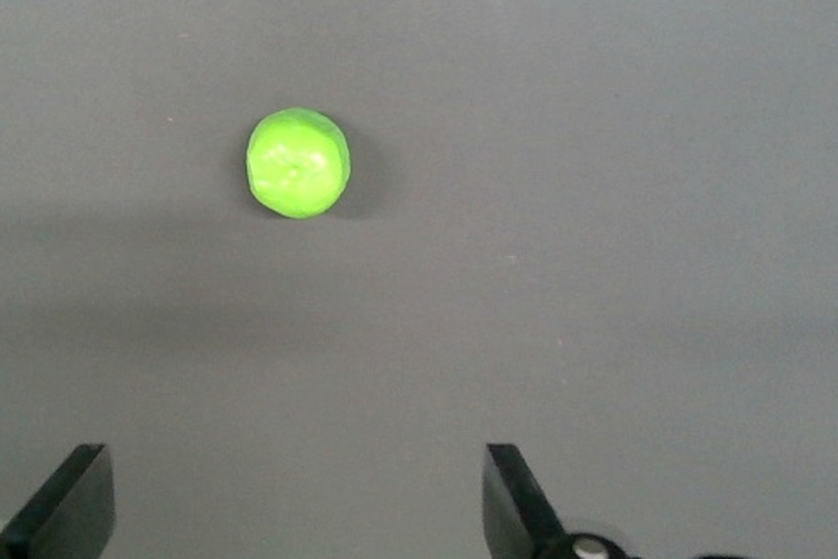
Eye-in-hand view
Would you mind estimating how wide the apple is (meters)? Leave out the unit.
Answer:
0.074
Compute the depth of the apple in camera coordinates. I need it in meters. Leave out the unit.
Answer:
0.444
